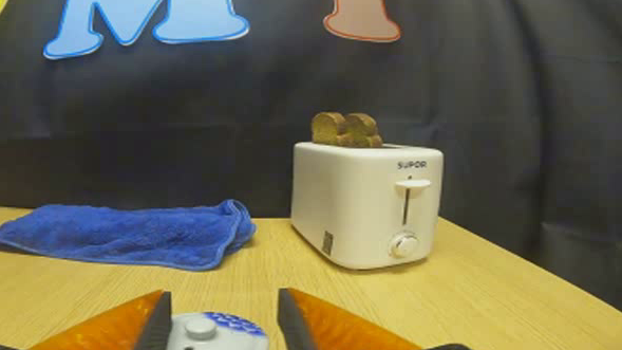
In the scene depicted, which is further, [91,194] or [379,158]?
[91,194]

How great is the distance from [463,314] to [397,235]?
0.420ft

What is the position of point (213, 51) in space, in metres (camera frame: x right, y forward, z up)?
(-0.151, 0.510, 0.236)

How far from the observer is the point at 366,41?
576 millimetres

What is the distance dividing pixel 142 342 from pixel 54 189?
579 millimetres

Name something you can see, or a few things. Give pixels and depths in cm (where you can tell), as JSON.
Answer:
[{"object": "blue cloth", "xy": [128, 231], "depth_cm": 36.8}, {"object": "wooden table", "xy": [477, 302]}, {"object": "white toaster", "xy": [368, 202], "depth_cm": 35.1}]

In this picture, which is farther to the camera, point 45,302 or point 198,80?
point 198,80

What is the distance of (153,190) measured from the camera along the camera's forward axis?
52.9 centimetres

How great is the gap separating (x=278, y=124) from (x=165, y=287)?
356 mm

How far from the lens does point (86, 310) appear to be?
0.221 m

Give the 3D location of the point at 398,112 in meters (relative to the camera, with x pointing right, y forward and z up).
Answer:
(0.169, 0.606, 0.127)

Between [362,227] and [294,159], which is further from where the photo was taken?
[294,159]

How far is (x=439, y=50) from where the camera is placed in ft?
1.977

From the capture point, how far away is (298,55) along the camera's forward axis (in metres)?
0.546

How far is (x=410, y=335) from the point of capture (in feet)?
0.765

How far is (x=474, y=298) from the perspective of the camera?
0.287 meters

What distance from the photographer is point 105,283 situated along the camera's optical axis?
0.914 feet

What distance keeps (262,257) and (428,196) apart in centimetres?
21.5
